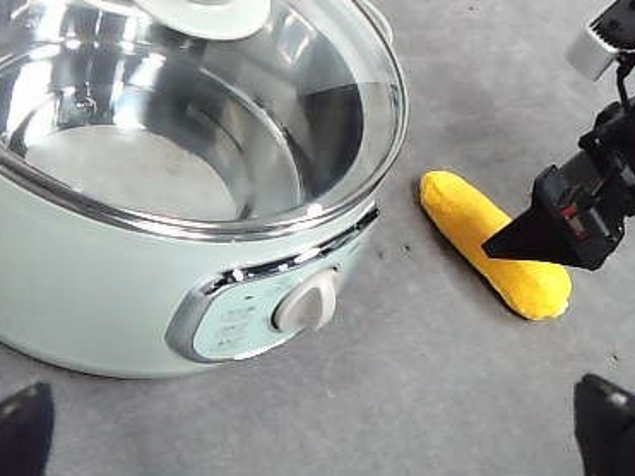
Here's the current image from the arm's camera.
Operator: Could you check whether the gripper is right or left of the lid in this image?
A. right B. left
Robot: A
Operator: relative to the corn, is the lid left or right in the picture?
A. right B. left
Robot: B
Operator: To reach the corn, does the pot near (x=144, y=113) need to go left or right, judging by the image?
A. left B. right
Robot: B
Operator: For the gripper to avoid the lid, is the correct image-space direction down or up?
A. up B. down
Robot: B
